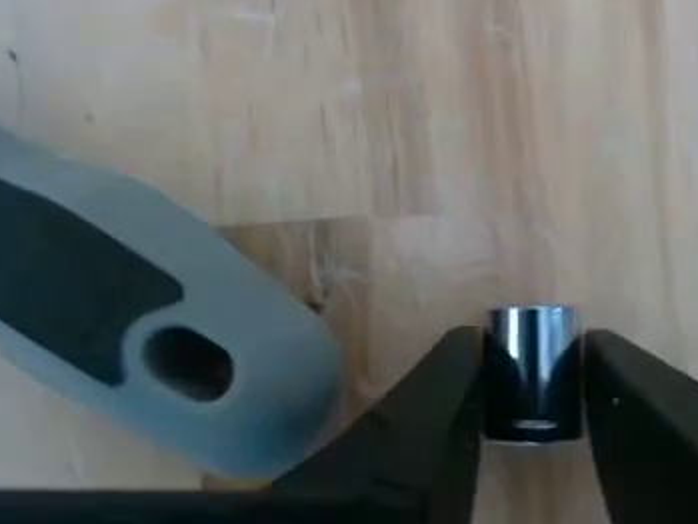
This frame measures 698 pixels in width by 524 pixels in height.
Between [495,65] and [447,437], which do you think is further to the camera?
[495,65]

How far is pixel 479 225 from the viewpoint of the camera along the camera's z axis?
0.108 m

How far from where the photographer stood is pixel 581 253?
4.18 inches

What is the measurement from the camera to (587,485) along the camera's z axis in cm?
10.2

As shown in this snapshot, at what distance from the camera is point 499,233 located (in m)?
0.108

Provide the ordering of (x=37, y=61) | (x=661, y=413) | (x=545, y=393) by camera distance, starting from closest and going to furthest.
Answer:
(x=661, y=413) < (x=545, y=393) < (x=37, y=61)

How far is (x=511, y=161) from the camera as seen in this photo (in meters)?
0.109

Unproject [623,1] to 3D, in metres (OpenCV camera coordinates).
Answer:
(0.050, -0.048, 0.111)

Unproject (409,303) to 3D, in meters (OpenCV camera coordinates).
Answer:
(0.010, 0.007, 0.107)

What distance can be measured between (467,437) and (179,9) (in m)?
0.086

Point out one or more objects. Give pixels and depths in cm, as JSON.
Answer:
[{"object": "grey-black handle", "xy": [63, 305], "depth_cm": 8.6}, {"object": "small silver socket", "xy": [533, 367], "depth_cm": 9.4}]

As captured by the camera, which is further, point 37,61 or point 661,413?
point 37,61

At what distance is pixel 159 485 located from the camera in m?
0.107

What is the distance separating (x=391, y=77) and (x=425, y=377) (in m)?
0.055

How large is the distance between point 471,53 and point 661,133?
3.7 cm

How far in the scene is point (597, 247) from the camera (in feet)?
0.348

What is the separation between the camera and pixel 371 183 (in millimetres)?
110

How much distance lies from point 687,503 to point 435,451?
0.026 m
